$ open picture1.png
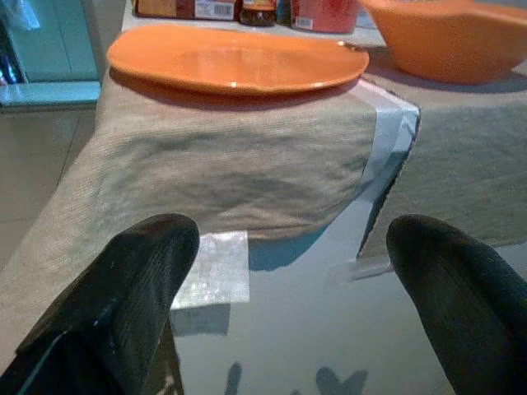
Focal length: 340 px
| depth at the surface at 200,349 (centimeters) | 37.1 |
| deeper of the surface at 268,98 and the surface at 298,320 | surface at 298,320 |
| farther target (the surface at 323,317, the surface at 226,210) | surface at 323,317 |
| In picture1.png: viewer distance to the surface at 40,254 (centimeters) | 18.6 |
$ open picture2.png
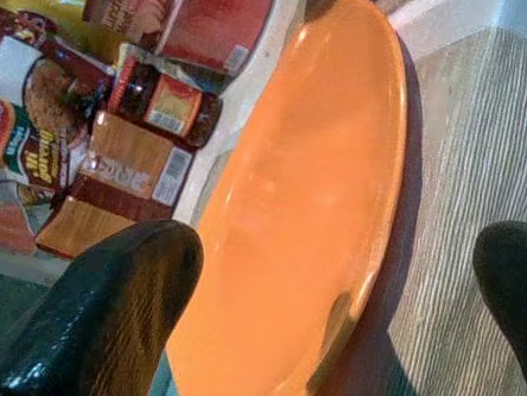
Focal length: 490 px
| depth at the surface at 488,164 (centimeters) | 14.7 |
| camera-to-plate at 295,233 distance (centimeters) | 22.2 |
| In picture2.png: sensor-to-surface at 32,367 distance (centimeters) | 6.0 |
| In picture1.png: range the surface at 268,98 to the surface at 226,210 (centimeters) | 8.4 |
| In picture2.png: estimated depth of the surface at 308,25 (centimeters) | 27.0 |
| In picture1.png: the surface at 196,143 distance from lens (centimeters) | 20.7 |
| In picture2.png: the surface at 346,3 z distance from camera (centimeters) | 22.4 |
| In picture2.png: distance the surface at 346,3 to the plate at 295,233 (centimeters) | 11.1 |
